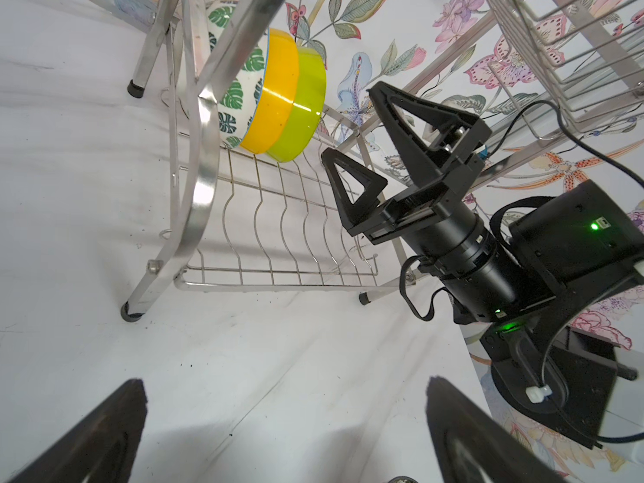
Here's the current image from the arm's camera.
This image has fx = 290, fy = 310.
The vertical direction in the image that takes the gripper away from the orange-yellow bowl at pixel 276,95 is down.
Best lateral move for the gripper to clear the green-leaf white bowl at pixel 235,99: right.
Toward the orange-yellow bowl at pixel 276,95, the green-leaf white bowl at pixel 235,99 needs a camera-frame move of 3.1 cm to the right, 1.2 cm up and 2.1 cm forward.
